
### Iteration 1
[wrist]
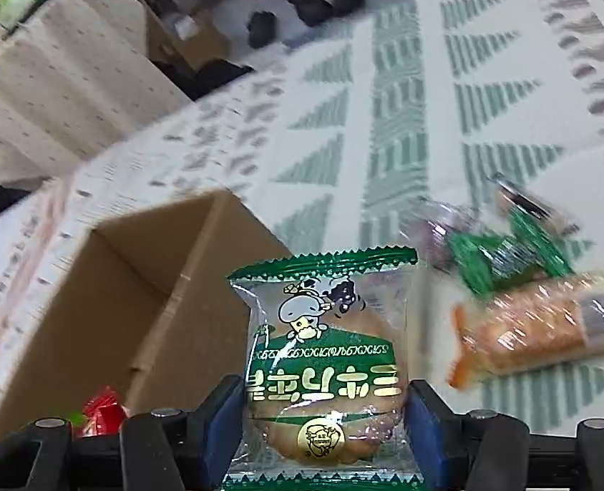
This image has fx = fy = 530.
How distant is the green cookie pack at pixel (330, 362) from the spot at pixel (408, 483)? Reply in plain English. The real-world distance between the spot at pixel (408, 483) and the green cookie pack at pixel (330, 362) is approximately 0.035 m.

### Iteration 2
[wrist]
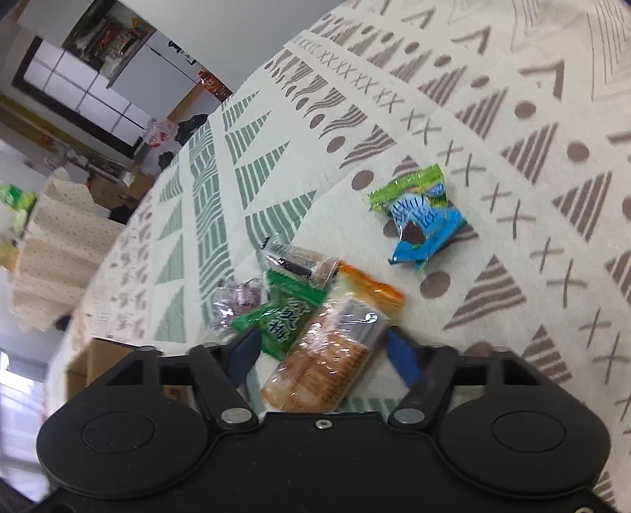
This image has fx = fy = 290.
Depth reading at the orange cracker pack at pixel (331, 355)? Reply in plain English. From the viewpoint of this photo, the orange cracker pack at pixel (331, 355) is 0.124 m away.
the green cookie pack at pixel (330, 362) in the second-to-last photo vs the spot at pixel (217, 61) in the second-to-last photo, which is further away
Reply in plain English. Given the green cookie pack at pixel (330, 362) in the second-to-last photo and the spot at pixel (217, 61) in the second-to-last photo, the farther one from the lens is the spot at pixel (217, 61) in the second-to-last photo.
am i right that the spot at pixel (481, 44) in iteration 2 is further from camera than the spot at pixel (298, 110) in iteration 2 no
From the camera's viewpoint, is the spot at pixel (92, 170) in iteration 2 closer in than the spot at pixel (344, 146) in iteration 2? no
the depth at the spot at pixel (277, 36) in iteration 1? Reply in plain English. Measured from the camera, the spot at pixel (277, 36) in iteration 1 is 1.942 m away.
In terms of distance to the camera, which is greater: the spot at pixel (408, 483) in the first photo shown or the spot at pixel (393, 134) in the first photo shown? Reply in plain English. Comparing the spot at pixel (393, 134) in the first photo shown and the spot at pixel (408, 483) in the first photo shown, the more distant object is the spot at pixel (393, 134) in the first photo shown.
